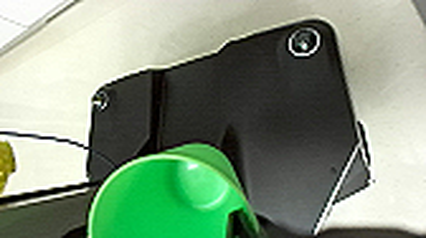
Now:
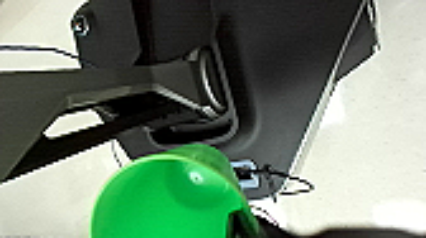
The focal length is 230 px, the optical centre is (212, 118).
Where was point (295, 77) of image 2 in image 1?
[292, 200]
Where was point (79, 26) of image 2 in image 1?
[100, 101]
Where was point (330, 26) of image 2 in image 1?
[328, 159]
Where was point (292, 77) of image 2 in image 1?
[289, 199]
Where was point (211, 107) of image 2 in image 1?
hidden
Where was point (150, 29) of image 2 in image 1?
[163, 117]
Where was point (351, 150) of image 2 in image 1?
out of view
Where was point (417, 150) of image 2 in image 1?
out of view
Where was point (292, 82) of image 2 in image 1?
[289, 204]
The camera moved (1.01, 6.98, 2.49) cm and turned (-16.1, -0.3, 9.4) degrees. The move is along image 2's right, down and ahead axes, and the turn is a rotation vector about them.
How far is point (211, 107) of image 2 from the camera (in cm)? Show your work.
Same point in image 1: hidden, so can't triangulate
Estimated depth ~ 37.0 cm
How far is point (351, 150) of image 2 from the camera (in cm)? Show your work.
Same point in image 1: out of view, so can't triangulate
Estimated depth ~ 64.0 cm
